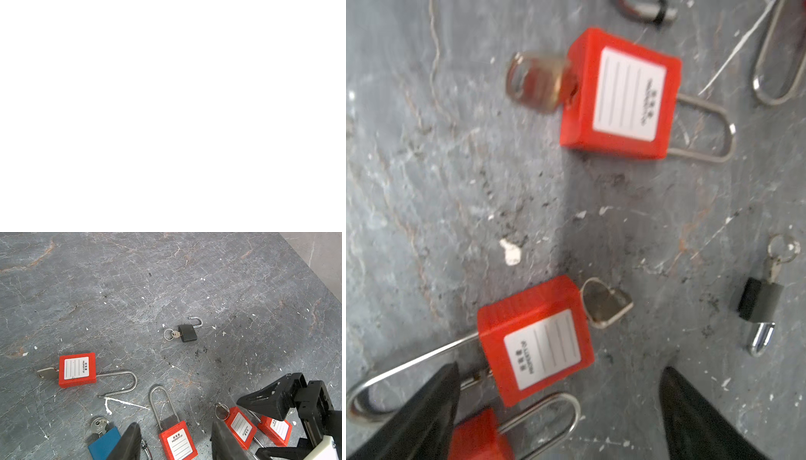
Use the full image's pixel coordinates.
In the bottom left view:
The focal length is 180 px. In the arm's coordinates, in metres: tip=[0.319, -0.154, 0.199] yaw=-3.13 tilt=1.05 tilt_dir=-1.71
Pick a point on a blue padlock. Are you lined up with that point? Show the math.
Blue padlock: at (104, 446)
Spot straight below the gripper: (138, 447)
Error right in the image ≈ -0.045 m
Error up in the image ≈ 0.002 m
Image right, in the arm's axes = (cos(yaw), sin(yaw)) = (cos(-3.13), sin(-3.13)) = (-1.000, -0.012)
Image up, in the arm's axes = (-sin(yaw), cos(yaw)) = (0.012, -1.000)
Move = error right · image right + error up · image up = -0.045 · (-1.000, -0.012) + 0.002 · (0.012, -1.000) = (0.045, -0.001) m
Goal = tip + move = (0.319, -0.154) + (0.045, -0.001) = (0.364, -0.155) m
Distance to move = √(0.045² + (-0.001)²) = 0.045 m
Lined up (within 0.02 m)? 0.045 ≥ 0.02, so no
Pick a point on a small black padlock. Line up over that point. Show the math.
Small black padlock: at (187, 332)
Spot straight below the gripper: (138, 447)
Error right in the image ≈ 0.071 m
Error up in the image ≈ 0.176 m
Image right, in the arm's axes = (cos(yaw), sin(yaw)) = (cos(-3.13), sin(-3.13)) = (-1.000, -0.012)
Image up, in the arm's axes = (-sin(yaw), cos(yaw)) = (0.012, -1.000)
Move = error right · image right + error up · image up = 0.071 · (-1.000, -0.012) + 0.176 · (0.012, -1.000) = (-0.069, -0.177) m
Goal = tip + move = (0.319, -0.154) + (-0.069, -0.177) = (0.250, -0.331) m
Distance to move = √((-0.069)² + (-0.177)²) = 0.190 m
Lined up before the move (within 0.02 m)? 0.190 ≥ 0.02, so no
